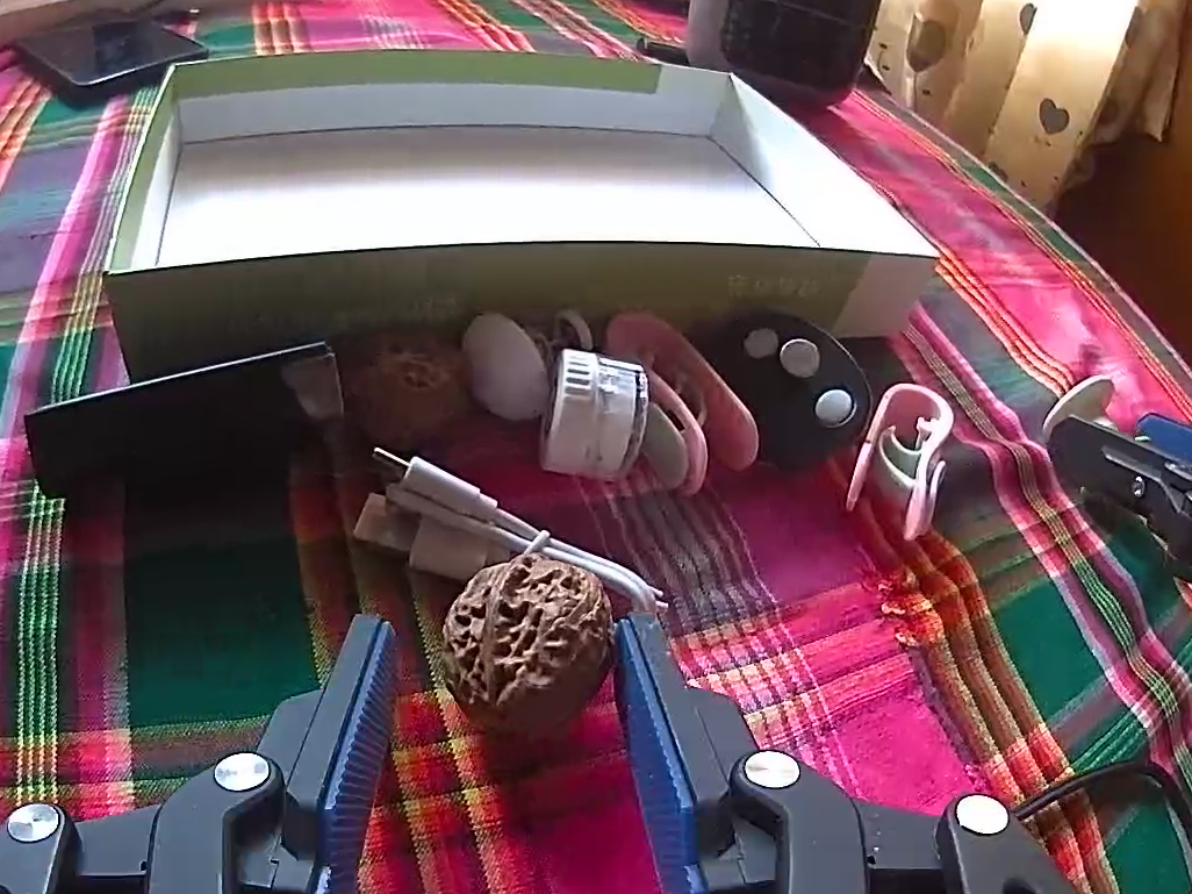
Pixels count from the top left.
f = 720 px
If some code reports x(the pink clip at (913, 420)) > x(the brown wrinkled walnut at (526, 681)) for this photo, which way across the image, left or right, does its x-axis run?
Right.

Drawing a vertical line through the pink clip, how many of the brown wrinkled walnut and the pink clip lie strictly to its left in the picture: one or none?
One.

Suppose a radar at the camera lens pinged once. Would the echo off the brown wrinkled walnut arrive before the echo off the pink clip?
Yes.

